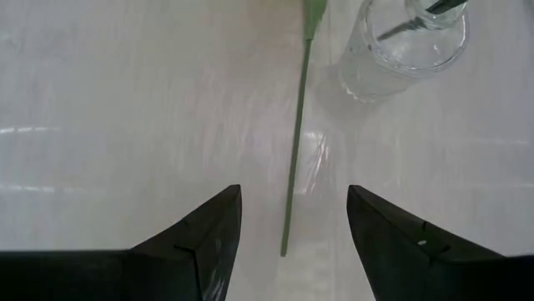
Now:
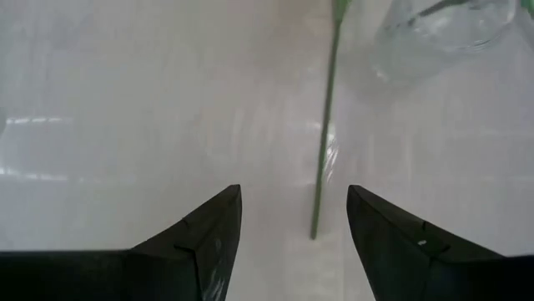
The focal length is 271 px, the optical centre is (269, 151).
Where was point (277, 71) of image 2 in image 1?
[250, 87]
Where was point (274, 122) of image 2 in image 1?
[246, 137]
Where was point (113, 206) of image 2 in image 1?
[82, 222]
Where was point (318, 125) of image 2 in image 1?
[289, 140]
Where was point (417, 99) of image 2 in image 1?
[386, 114]
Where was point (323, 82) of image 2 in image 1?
[295, 98]
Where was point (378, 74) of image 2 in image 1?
[348, 90]
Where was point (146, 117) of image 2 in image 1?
[118, 132]
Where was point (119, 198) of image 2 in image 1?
[89, 214]
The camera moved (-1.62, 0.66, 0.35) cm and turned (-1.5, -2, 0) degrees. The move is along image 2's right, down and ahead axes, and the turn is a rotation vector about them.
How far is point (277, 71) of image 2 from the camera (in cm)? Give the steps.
In image 1: (250, 87)
Lens distortion: small
Without the rotation = (250, 87) rotated by (1.5, 2, 0) degrees = (259, 80)
Parallax in x = 259 - 277 = -18 px
Pixels from centre = 259 - 269 = -10 px
Depth = (focal length * move right - pixels from centre * move ahead) / parallax = (271 * (-1.62) - (-10) * 0.35) / (-18) = (-439.02 - (-3.5)) / (-18) = -435.52 / (-18) = 24.2 cm
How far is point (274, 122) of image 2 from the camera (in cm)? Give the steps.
In image 1: (246, 137)
Lens distortion: small
Without the rotation = (246, 137) rotated by (1.5, 2, 0) degrees = (255, 130)
Parallax in x = 255 - 274 = -19 px
Pixels from centre = 255 - 269 = -14 px
Depth = (focal length * move right - pixels from centre * move ahead) / parallax = (271 * (-1.62) - (-14) * 0.35) / (-19) = (-439.02 - (-4.9)) / (-19) = -434.12 / (-19) = 22.8 cm
